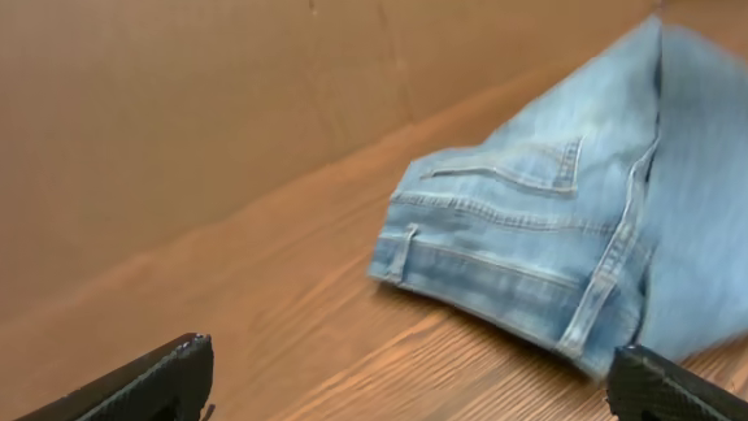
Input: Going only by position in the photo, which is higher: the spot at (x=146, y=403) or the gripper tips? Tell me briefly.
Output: In the photo, the gripper tips appear higher than the spot at (x=146, y=403).
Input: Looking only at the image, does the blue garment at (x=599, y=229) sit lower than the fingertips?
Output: No.
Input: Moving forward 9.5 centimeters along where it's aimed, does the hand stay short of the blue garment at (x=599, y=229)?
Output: yes
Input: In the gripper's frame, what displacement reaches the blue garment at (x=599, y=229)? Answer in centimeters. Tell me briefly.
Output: Go 12.5 centimeters right, 6.6 centimeters down and 17.9 centimeters forward.
